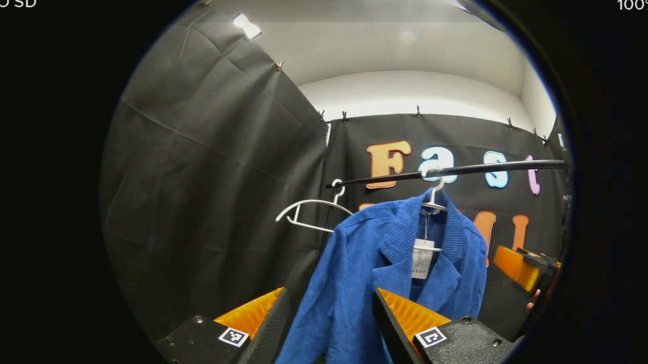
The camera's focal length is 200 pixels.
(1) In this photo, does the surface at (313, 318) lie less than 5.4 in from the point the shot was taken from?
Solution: no
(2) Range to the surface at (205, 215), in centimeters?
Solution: The depth is 57.4 cm.
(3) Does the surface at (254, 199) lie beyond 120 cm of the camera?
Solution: no
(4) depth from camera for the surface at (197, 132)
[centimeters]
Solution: Roughly 53.8 cm.
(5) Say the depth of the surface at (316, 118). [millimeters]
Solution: I'd estimate 1162 mm.
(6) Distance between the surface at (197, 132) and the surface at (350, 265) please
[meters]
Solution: About 0.626 m apart.
